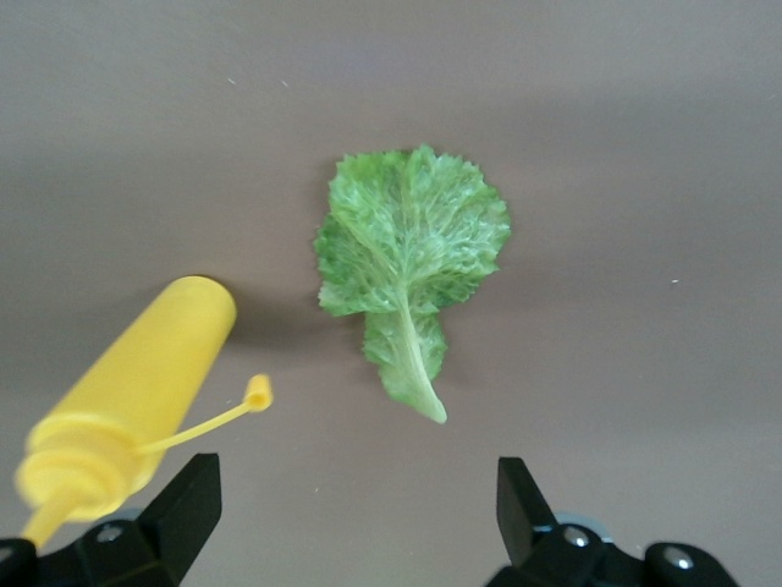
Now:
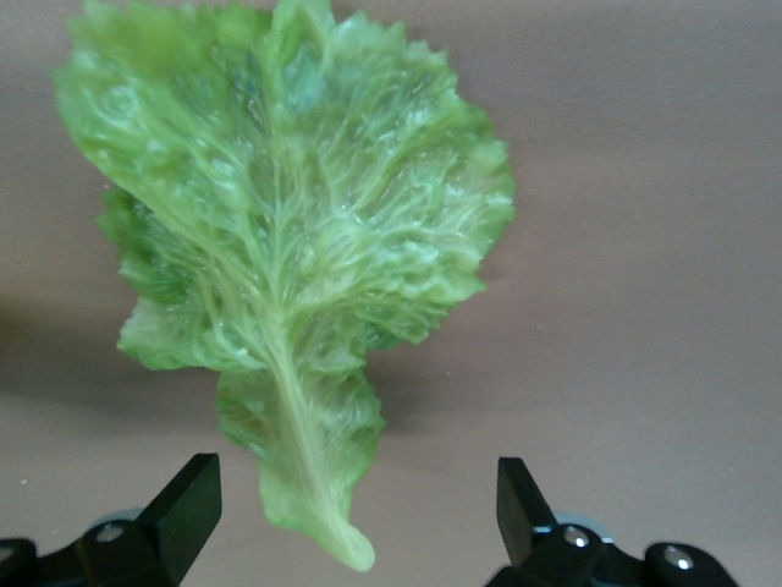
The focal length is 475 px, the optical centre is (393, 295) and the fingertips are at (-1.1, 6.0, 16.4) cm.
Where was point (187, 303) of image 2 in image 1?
[347, 284]
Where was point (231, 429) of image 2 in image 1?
[371, 349]
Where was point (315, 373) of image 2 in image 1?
[416, 315]
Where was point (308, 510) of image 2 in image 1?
[415, 385]
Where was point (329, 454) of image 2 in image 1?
[423, 358]
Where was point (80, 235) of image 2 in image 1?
[299, 251]
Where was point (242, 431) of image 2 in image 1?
[377, 349]
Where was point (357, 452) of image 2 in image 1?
[434, 362]
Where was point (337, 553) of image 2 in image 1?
[428, 411]
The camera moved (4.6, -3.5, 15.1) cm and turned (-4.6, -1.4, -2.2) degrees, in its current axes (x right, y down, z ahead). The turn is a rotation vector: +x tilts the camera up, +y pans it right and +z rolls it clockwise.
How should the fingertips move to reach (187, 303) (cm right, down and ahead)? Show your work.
Match in image 1: (347, 284)
Lens distortion: small
Corrected for the turn = (347, 284) rotated by (4.6, 1.4, 2.2) degrees = (360, 244)
Disparity in x = 360 - 187 = 173 px
Pixels from centre = 360 - 393 = -33 px
Depth = (focal length * move right - pixels from centre * move ahead) / disparity = (475 * 4.6 - (-33) * 15.1) / 173 = (2185 - (-498.3)) / 173 = 2683.3 / 173 = 15.5 cm
Right of the camera = (x - centre x) * depth / focal length = (187 - 393) * 15.5 / 475 = -6.7 cm
Down from the camera = (y - centre y) * depth / focal length = (303 - 295) * 15.5 / 475 = 0.3 cm
Offset = (right, down, depth) - fingertips = (-6.7, 0.3, 15.5) - (-1.1, 6.0, 16.4) = (-5.6, -5.7, -0.9) cm
Would closing now pinch that exact spot? no
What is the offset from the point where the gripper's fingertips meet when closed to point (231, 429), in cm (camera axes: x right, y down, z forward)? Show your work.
Match in image 1: (371, 349)
Lens distortion: small
Corrected for the turn = (371, 349) rotated by (4.6, 1.4, 2.2) degrees = (381, 310)
Disparity in x = 381 - 231 = 150 px
Pixels from centre = 381 - 393 = -12 px
Depth = (focal length * move right - pixels from centre * move ahead) / disparity = (475 * 4.6 - (-12) * 15.1) / 150 = (2185 - (-181.2)) / 150 = 2366.2 / 150 = 15.8 cm
Right of the camera = (x - centre x) * depth / focal length = (231 - 393) * 15.8 / 475 = -5.4 cm
Down from the camera = (y - centre y) * depth / focal length = (429 - 295) * 15.8 / 475 = 4.5 cm
Offset = (right, down, depth) - fingertips = (-5.4, 4.5, 15.8) - (-1.1, 6.0, 16.4) = (-4.3, -1.5, -0.6) cm
Would closing now pinch that exact spot? maybe
